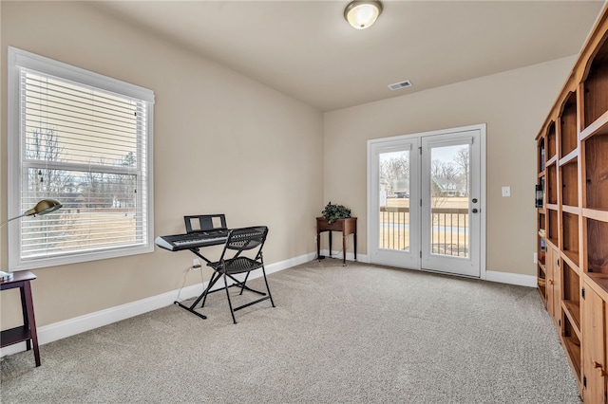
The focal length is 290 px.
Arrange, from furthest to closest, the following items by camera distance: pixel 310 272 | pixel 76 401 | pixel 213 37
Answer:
pixel 310 272 → pixel 213 37 → pixel 76 401

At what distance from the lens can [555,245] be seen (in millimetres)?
2418

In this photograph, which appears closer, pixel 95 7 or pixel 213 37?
pixel 95 7

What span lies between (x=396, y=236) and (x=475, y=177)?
139 cm

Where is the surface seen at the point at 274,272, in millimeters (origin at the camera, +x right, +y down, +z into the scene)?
(-433, 1025, 4219)

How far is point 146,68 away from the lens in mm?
2826

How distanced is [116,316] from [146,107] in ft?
6.41

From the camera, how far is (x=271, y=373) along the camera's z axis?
1.86 meters

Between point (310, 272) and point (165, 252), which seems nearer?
point (165, 252)

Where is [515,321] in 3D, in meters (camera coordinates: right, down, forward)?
(1.88, 1.06, 2.59)

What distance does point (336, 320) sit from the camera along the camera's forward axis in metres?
2.64

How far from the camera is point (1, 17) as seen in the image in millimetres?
2027

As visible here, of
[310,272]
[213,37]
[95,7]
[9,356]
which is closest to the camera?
[9,356]

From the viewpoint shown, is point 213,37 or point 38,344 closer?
point 38,344

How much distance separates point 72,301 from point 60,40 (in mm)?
2080

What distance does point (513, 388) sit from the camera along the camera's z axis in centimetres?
170

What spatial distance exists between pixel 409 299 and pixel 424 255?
134 centimetres

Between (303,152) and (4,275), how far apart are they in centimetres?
382

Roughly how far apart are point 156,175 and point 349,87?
283 cm

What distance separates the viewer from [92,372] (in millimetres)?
1877

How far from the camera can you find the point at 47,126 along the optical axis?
7.35 ft

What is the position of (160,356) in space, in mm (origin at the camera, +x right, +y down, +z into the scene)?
(-1016, 1090, 2057)

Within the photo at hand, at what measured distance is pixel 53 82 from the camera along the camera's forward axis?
228 centimetres
